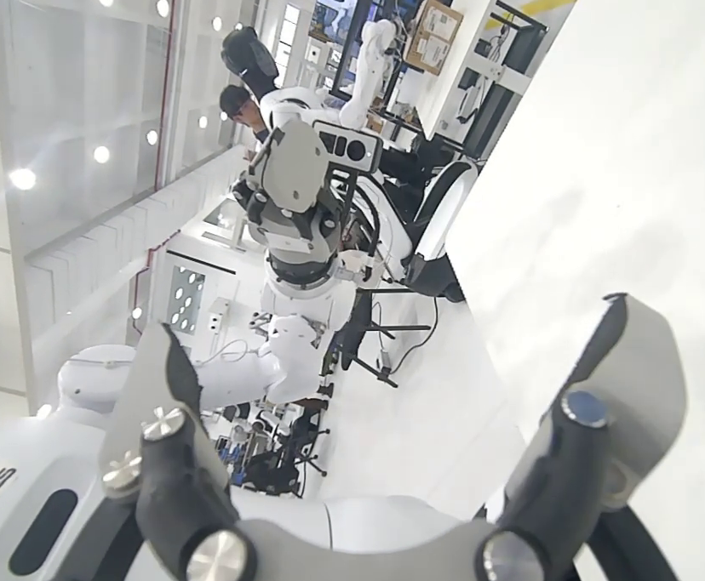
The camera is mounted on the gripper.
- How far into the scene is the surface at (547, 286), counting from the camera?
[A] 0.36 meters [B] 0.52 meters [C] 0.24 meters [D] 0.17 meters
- A
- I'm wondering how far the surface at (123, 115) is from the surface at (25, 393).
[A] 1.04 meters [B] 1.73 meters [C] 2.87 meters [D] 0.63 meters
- C
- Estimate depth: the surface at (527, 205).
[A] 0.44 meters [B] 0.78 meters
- A
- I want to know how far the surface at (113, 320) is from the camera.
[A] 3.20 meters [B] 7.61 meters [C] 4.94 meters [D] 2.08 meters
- C
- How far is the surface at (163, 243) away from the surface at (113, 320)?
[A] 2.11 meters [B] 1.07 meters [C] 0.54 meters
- B
